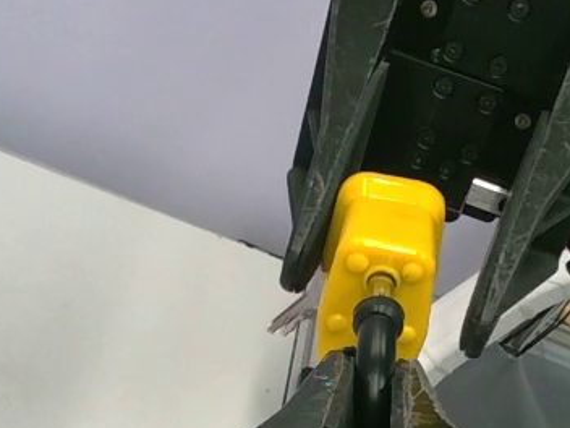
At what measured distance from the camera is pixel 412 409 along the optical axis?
10.3cm

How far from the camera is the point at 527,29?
208mm

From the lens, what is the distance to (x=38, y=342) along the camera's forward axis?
0.676m

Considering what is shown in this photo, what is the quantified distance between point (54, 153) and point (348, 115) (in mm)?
759

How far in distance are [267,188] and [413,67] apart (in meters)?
0.656

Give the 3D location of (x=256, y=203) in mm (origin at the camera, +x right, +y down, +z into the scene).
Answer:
(-31, -11, 891)

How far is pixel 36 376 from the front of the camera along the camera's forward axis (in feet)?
2.133

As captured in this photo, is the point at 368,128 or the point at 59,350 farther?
the point at 59,350

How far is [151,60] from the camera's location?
0.799m

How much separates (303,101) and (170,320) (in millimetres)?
276

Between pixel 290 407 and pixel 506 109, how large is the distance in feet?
0.472

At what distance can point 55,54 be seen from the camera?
813mm

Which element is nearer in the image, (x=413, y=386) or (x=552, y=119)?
(x=413, y=386)

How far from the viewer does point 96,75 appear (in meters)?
0.819

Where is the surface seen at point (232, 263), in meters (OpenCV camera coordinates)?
(-0.058, 0.059, 0.838)

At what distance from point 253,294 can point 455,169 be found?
1.966ft

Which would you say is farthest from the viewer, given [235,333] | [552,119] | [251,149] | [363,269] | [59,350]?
[251,149]

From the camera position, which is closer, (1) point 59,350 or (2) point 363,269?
(2) point 363,269

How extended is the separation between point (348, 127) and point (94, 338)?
1.864 ft

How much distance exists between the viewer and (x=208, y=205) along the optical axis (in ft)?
2.966

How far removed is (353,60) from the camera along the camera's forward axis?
19.4 cm

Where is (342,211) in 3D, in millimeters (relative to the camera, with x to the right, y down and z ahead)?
(14, 0, 172)

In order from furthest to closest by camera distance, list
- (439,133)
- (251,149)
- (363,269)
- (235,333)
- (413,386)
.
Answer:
(251,149)
(235,333)
(439,133)
(363,269)
(413,386)
